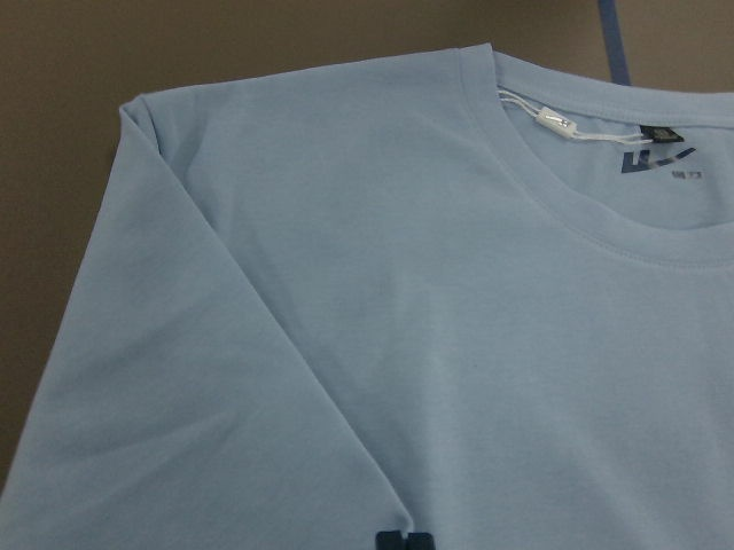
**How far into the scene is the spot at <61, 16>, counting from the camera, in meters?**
0.245 meters

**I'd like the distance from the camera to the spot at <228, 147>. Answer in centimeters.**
22.5 centimeters

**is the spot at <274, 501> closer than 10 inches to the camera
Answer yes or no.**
Yes

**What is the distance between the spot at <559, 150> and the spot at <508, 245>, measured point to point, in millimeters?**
59 millimeters

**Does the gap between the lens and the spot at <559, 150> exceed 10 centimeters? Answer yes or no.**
Yes

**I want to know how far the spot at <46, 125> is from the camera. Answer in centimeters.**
22.1 centimeters

